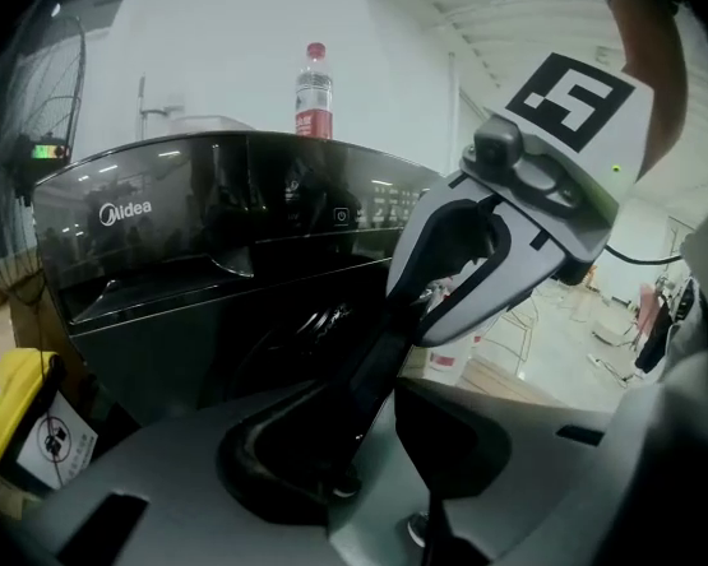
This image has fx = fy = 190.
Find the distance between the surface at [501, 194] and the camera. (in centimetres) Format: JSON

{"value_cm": 9.1}

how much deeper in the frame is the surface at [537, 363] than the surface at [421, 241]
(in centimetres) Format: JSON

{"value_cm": 93.6}

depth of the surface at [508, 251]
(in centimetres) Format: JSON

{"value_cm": 8.3}

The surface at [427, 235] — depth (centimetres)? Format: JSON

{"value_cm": 12.7}

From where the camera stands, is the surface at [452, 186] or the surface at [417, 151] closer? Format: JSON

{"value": "surface at [452, 186]"}

